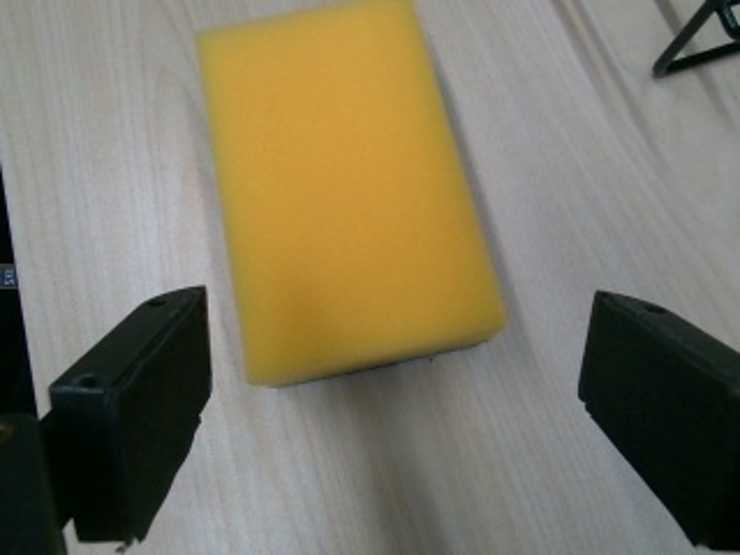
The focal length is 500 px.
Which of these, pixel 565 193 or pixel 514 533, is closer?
pixel 514 533

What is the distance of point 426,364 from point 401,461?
31 millimetres

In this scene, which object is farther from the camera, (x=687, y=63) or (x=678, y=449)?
(x=687, y=63)

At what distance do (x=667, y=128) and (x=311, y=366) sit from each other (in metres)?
0.149

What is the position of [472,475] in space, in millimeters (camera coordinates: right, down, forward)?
(31, 60, 154)

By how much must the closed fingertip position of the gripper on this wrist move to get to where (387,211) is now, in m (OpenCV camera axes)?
(0.001, -0.024, 0.025)

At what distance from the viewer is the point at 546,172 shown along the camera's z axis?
17.7cm

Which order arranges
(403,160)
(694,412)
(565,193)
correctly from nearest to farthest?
(694,412) → (403,160) → (565,193)

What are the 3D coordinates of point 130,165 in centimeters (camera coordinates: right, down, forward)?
(-8.8, -4.1, 18.0)

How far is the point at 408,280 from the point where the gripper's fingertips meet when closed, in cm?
2.3

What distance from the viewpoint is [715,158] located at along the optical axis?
0.176 meters

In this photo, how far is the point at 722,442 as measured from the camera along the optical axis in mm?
67

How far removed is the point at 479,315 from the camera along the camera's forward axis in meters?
0.132

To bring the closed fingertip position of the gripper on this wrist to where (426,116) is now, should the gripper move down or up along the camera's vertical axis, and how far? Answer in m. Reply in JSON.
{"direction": "up", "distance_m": 0.052}

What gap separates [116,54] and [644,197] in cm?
20.2

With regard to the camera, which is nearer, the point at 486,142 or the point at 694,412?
the point at 694,412

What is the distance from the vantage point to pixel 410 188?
140 millimetres

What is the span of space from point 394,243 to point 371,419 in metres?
0.058

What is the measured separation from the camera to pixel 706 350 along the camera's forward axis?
73mm

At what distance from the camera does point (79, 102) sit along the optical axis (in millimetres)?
186

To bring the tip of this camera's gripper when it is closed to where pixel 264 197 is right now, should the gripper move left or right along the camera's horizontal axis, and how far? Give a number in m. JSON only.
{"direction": "left", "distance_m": 0.033}

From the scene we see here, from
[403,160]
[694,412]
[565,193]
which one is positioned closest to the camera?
[694,412]

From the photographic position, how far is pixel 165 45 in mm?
192

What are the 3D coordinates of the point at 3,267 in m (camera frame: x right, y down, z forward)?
(-0.204, -0.006, 0.269)

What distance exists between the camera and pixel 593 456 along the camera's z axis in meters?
0.155

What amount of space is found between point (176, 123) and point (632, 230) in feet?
0.542

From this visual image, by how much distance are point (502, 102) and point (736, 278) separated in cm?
9.6
